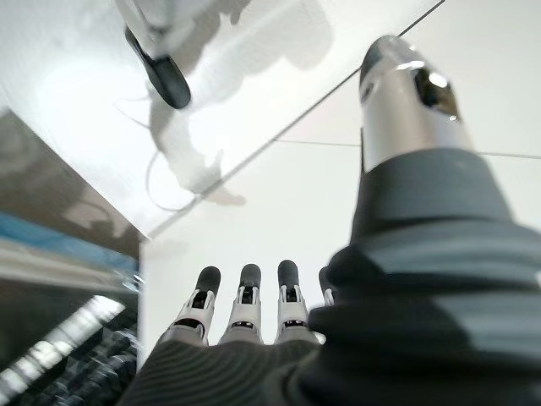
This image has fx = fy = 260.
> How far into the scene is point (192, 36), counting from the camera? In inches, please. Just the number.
20.3
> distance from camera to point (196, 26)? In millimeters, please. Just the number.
516
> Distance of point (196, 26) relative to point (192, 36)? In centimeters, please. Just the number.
2.1
